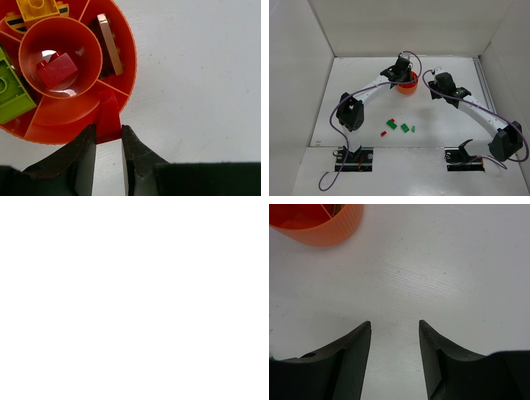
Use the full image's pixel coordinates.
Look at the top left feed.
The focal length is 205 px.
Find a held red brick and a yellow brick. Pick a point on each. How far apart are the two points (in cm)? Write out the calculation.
Held red brick: at (108, 115), depth ≈ 14.0 cm
Yellow brick: at (36, 0), depth ≈ 18.0 cm
Gap in the image plane ≈ 12.0 cm
Depth gap = 18.0 - 14.0 = 4.0 cm
Straight-line distance = √(gap in the image plane² + depth gap²) = √(12.0² + 4.0²) = 12.6 cm
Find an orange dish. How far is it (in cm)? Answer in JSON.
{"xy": [59, 116], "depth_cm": 25.1}
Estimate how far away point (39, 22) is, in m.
0.146
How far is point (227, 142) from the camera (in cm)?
39.3
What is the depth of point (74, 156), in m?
0.088
